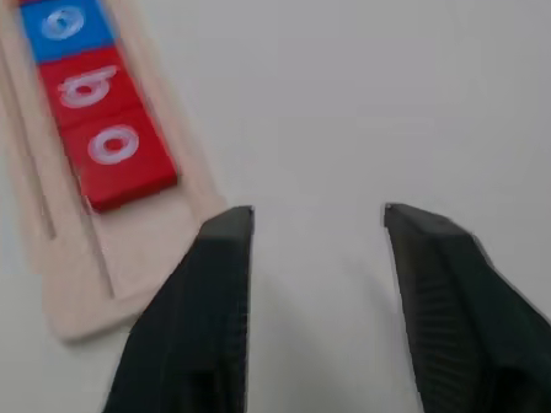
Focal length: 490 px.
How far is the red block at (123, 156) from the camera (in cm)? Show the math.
True size ≈ 3.1 cm
Edges: (76, 174), (161, 142)
Size in the image = √((161 − 76)² + (174 − 142)²) = 91 px
Depth = focal length × true size ÷ size in the image = 490 × 3.1 ÷ 91 = 16.7 cm
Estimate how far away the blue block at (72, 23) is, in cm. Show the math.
True size ≈ 3.0 cm
Edges: (27, 35), (103, 15)
Size in the image = √((103 − 27)² + (35 − 15)²) = 79 px
Depth = focal length × true size ÷ size in the image = 490 × 3.0 ÷ 79 = 18.6 cm
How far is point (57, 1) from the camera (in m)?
0.20
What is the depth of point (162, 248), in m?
0.17
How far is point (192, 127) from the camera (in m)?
0.19
